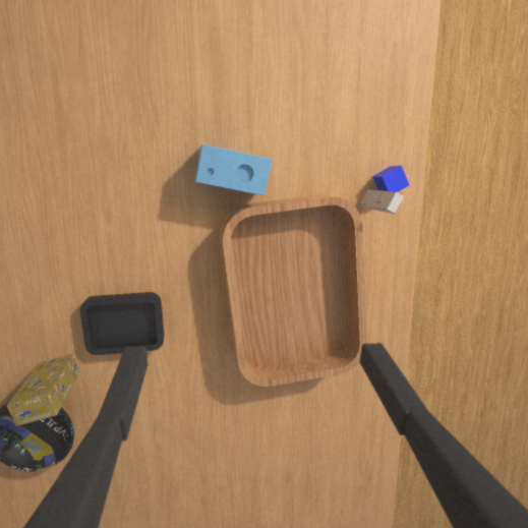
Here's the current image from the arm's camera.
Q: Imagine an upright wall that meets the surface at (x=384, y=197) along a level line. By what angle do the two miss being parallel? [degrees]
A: 0
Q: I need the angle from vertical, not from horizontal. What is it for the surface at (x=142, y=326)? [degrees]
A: 90
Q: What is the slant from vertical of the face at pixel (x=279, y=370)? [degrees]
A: 0
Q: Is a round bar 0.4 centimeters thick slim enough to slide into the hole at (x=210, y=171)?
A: Yes
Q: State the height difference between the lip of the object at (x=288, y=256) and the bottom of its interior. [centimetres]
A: 3.4
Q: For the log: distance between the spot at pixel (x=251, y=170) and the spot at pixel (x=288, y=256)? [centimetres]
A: 12.1
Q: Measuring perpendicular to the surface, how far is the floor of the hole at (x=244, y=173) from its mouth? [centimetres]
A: 0.5
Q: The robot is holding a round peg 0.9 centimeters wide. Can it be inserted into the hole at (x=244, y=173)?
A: Yes
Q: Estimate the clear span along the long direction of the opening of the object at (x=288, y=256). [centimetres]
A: 20.4
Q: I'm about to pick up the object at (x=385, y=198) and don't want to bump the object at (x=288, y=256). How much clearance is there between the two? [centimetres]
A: 1.9
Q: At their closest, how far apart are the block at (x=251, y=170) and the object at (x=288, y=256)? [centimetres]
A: 1.1
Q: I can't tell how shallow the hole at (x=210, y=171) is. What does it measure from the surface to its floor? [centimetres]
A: 0.3
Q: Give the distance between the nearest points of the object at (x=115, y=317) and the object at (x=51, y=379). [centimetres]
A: 2.4
